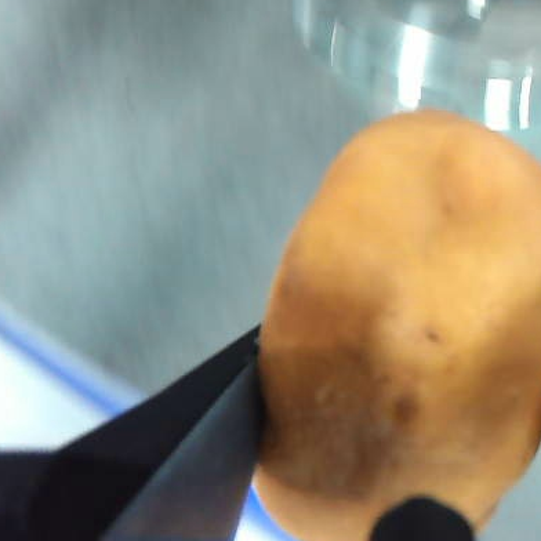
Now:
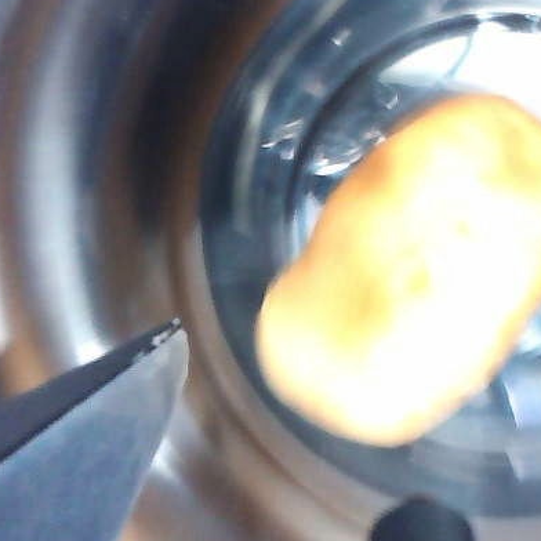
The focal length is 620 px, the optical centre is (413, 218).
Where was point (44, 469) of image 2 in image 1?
on the gripper
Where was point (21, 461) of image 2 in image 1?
on the gripper
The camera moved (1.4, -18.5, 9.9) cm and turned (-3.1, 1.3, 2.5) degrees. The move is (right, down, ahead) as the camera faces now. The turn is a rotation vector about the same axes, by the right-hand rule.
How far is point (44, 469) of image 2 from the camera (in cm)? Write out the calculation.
In image 1: it moves with the camera, so can't triangulate
Depth ≈ 5.7 cm
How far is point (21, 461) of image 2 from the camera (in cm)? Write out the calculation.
In image 1: it moves with the camera, so can't triangulate
Depth ≈ 5.8 cm
